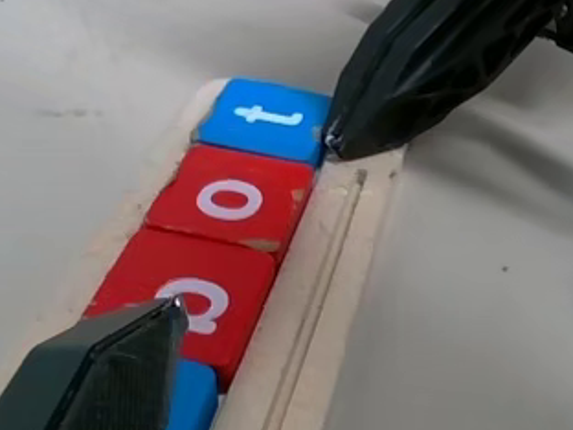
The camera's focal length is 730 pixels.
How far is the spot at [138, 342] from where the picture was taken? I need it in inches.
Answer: 3.5 inches or so.
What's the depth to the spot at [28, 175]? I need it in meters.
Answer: Approximately 0.190 meters.
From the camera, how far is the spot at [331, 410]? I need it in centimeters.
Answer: Around 13.3 centimeters.
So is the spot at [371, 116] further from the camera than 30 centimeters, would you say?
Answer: no
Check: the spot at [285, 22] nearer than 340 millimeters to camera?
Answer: yes
